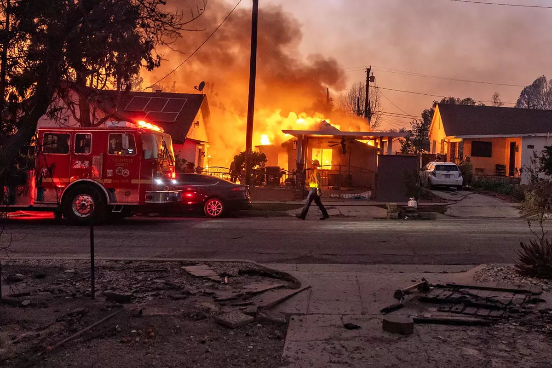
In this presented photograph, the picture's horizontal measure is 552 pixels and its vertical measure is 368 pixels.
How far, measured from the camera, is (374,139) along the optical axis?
26703 mm

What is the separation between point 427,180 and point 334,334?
21.5 m

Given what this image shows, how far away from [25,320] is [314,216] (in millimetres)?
11657

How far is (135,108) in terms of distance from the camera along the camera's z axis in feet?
99.2

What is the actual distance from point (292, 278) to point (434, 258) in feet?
9.83

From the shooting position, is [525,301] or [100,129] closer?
[525,301]

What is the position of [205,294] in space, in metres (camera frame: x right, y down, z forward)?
(-0.86, 1.35, 6.57)

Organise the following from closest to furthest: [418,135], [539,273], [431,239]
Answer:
[539,273], [431,239], [418,135]

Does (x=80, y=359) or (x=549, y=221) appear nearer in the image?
(x=80, y=359)

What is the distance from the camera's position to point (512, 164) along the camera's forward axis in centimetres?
3122

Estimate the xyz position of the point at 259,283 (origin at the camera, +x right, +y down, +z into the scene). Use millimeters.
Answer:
(-218, 1331, 7168)

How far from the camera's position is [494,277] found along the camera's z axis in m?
7.06

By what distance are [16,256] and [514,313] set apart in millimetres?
7664

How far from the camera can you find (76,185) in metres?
13.5

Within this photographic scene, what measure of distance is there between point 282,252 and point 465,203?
12.0 metres

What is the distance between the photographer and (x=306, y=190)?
20.9 m

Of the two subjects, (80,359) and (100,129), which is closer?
(80,359)

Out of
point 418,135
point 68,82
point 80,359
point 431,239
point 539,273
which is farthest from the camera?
point 418,135

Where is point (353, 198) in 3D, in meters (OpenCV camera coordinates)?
(3.03, 0.57, 20.95)

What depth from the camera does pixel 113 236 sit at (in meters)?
11.5

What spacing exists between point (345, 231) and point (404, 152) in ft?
72.5

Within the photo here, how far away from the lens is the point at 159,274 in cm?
756

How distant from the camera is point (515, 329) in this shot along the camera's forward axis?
5.20 metres
